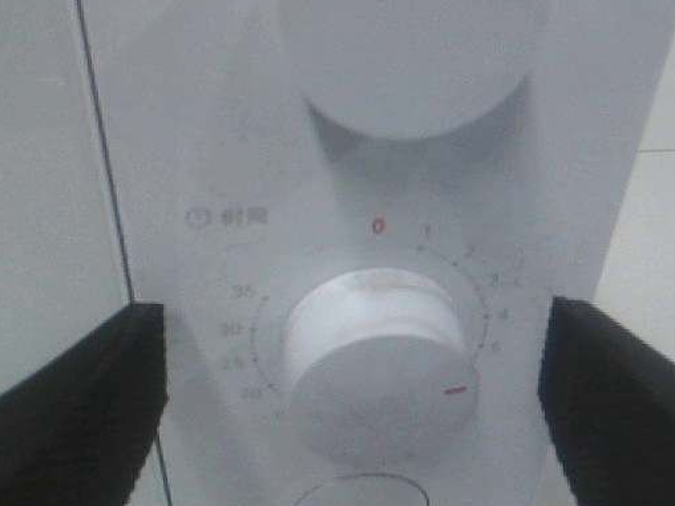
Input: whats the distance gripper tips -> the round button at (364, 497)
In cm, please. Digits only.
Output: 6.9
Input: Measure the gap from the fingertips to the knob at (379, 373). In cm, please. Digits only.
Output: 0.7
